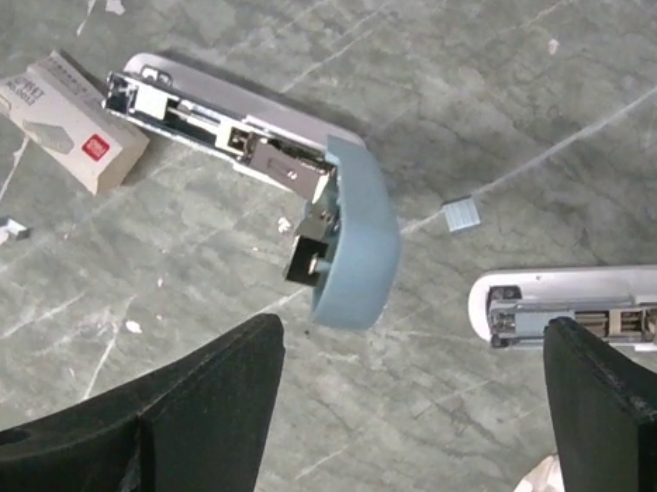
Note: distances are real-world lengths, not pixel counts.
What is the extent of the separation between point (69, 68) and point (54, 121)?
0.028m

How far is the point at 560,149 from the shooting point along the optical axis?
8.83 inches

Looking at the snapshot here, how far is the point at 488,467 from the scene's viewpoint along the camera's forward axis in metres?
0.269

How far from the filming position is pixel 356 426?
28.5cm

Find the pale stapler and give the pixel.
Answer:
[630, 305]

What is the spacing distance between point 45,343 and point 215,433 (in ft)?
0.814

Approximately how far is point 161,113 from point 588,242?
17.3 cm

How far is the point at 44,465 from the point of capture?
6.6 centimetres

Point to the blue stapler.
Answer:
(251,158)

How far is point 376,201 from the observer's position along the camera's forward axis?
16.0cm

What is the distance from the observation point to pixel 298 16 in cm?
24.5

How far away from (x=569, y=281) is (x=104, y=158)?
0.632ft

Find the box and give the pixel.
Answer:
[68, 144]

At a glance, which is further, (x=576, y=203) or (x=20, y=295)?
(x=20, y=295)

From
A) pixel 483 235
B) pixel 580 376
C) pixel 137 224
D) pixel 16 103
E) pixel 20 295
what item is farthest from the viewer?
pixel 20 295

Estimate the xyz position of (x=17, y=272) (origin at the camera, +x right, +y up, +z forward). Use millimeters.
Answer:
(-146, -13, 321)

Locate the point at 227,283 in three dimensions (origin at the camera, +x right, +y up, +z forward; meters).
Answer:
(-0.044, -0.017, 0.286)

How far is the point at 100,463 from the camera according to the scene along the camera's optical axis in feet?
0.245

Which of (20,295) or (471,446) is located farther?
(20,295)

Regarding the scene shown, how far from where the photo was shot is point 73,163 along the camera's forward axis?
10.59 inches
